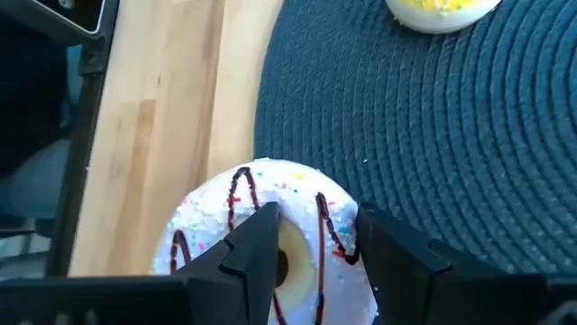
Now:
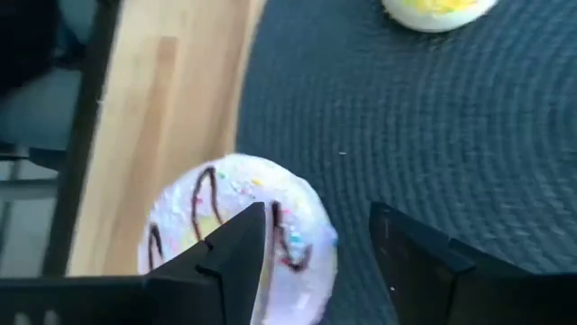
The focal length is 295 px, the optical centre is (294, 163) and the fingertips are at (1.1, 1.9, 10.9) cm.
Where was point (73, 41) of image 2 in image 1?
[74, 111]
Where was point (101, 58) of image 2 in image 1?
[88, 128]
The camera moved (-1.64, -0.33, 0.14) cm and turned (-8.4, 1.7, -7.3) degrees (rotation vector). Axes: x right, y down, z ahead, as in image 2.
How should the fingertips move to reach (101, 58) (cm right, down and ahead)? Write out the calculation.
Same point in image 1: (88, 128)
Lens distortion: small
With the camera's turn undone = (88, 128) rotated by (8.4, -1.7, 7.3) degrees = (76, 53)
Disparity in x = 76 - 101 = -25 px
Pixels from centre = 76 - 294 = -218 px
Depth = (focal length * move right - pixels from centre * move ahead) / disparity = (295 * (-1.64) - (-218) * 0.14) / (-25) = (-483.8 - (-30.52)) / (-25) = -453.28 / (-25) = 18.1 cm
Right of the camera: about -12.0 cm
Down from the camera: about -6.6 cm
Offset = (right, down, depth) - fingertips = (-12.0, -6.6, 18.1) - (1.1, 1.9, 10.9) = (-13.1, -8.5, 7.2) cm
Between the fingers? no
